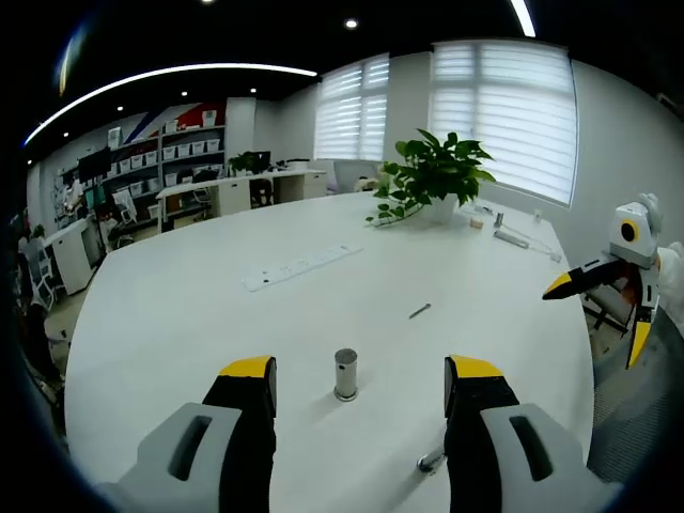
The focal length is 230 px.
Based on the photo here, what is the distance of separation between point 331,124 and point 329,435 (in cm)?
420.3

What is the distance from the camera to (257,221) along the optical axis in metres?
0.737

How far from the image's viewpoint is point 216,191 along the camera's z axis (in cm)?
235.5

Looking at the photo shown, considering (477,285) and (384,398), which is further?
(477,285)

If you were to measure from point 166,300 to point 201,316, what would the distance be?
11.1 cm

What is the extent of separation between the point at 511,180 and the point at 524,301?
2.069 metres

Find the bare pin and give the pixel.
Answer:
[344, 374]

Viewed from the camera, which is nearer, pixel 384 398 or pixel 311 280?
pixel 384 398

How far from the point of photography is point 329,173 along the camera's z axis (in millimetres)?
3656

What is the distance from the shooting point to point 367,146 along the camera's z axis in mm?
3063

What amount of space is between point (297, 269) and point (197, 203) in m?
4.489

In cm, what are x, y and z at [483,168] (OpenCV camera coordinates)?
(133.5, -96.9, 196.1)

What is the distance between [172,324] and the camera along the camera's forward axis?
26.1 centimetres

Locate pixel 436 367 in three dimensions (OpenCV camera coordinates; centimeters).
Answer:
(9.9, 13.1, 24.6)

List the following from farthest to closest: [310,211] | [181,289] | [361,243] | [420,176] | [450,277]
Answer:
[310,211], [420,176], [361,243], [450,277], [181,289]

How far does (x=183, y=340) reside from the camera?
24.0 centimetres

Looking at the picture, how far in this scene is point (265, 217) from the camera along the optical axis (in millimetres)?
794

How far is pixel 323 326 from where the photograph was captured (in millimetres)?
308
